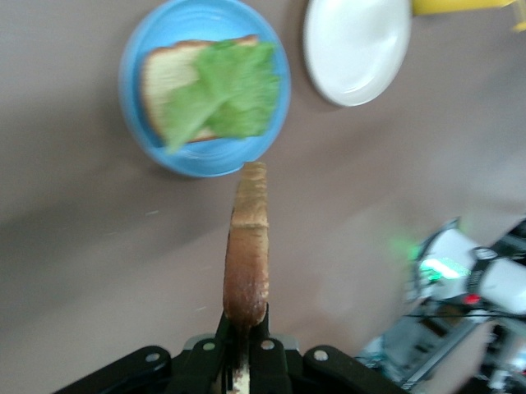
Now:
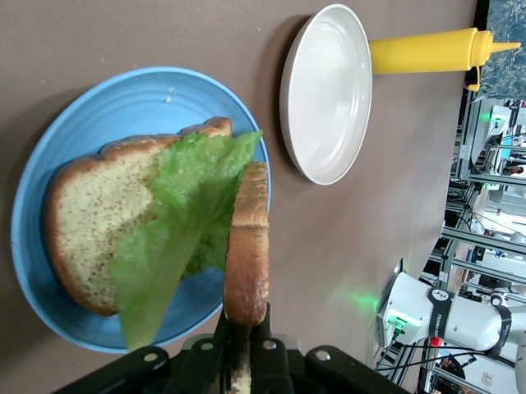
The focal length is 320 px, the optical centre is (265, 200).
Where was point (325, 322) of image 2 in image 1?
[346, 236]
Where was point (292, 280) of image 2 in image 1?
[313, 183]
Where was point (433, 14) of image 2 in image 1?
out of view
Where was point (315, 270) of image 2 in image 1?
[337, 183]
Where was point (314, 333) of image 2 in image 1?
[334, 240]
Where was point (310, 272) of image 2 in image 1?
[332, 183]
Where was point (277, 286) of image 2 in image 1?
[297, 181]
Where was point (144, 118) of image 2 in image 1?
[200, 29]
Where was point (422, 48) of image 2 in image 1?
out of view
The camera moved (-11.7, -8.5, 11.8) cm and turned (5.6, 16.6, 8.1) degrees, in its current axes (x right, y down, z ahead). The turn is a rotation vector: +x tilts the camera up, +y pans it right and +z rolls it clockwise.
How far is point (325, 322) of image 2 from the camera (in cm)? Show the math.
Same point in image 1: (346, 236)
Lens distortion: small
Without the rotation = (346, 236) rotated by (-5.6, -16.6, -8.1) degrees = (259, 261)
Disparity in x = 259 - 325 = -66 px
Pixels from centre = 259 - 265 = -6 px
Depth = (focal length × move right - pixels from centre × move ahead) / disparity = (320 × (-11.7) - (-6) × 11.8) / (-66) = (-3744 - (-70.8)) / (-66) = -3673.2 / (-66) = 55.7 cm
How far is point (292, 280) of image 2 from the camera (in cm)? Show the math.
Same point in image 1: (313, 183)
Lens distortion: small
Without the rotation = (313, 183) rotated by (-5.6, -16.6, -8.1) degrees = (219, 214)
Disparity in x = 219 - 292 = -73 px
Pixels from centre = 219 - 265 = -46 px
Depth = (focal length × move right - pixels from centre × move ahead) / disparity = (320 × (-11.7) - (-46) × 11.8) / (-73) = (-3744 - (-542.8)) / (-73) = -3201.2 / (-73) = 43.9 cm
